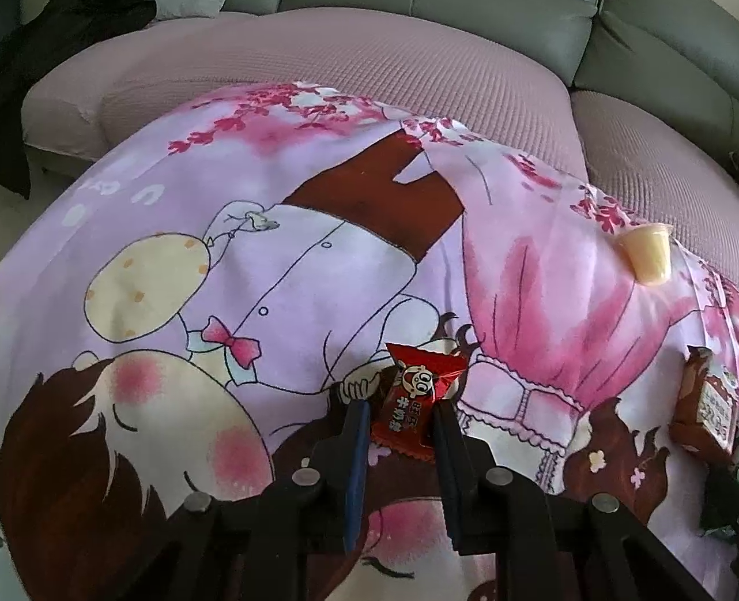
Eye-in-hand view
From this vantage point, how far off is the small red candy packet? Round it. I'd say 4 in.
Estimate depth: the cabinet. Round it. There isn't a cabinet in this view.
